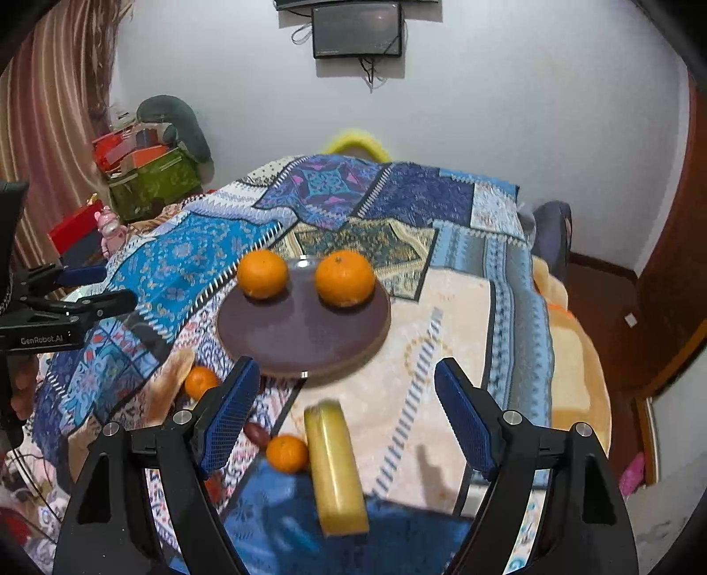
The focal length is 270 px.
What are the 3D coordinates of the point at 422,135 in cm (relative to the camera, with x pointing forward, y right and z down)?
(111.0, 36.7, -75.1)

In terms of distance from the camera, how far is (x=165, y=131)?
1.089 meters

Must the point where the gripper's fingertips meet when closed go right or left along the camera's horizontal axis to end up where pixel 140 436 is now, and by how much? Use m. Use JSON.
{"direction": "left", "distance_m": 0.066}

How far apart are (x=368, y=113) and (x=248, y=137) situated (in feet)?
2.188

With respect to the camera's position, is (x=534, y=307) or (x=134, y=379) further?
(x=534, y=307)

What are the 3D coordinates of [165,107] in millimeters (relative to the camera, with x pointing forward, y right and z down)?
(1022, -1010, -1044)

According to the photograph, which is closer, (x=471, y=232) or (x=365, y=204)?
(x=471, y=232)

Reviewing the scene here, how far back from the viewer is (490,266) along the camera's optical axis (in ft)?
1.274

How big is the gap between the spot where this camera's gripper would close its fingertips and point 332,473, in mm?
101

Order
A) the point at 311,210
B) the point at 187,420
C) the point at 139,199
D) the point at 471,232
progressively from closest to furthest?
the point at 187,420 < the point at 471,232 < the point at 311,210 < the point at 139,199

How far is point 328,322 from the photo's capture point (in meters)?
0.300

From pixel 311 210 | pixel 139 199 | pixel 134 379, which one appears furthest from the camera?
pixel 139 199

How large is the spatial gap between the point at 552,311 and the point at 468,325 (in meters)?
0.138

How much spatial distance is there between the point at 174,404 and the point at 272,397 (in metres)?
0.106

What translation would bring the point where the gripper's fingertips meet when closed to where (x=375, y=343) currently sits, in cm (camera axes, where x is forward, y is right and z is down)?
(12.4, 2.8, 1.1)

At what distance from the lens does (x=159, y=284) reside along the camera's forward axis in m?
0.341

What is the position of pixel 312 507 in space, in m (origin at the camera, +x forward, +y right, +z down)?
(0.164, -0.026, 0.166)

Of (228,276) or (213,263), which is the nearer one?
(228,276)

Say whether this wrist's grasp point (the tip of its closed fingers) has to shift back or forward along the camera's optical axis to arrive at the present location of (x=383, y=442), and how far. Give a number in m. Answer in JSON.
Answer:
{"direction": "forward", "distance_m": 0.078}

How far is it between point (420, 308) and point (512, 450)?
0.853ft

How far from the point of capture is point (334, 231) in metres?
0.462

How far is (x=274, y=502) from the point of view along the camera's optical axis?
0.164m

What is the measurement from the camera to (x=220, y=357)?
0.889 ft

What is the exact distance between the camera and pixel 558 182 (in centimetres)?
102.4

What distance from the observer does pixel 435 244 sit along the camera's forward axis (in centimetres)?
41.3

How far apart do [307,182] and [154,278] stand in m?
0.352

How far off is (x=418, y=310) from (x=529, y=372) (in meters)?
0.149
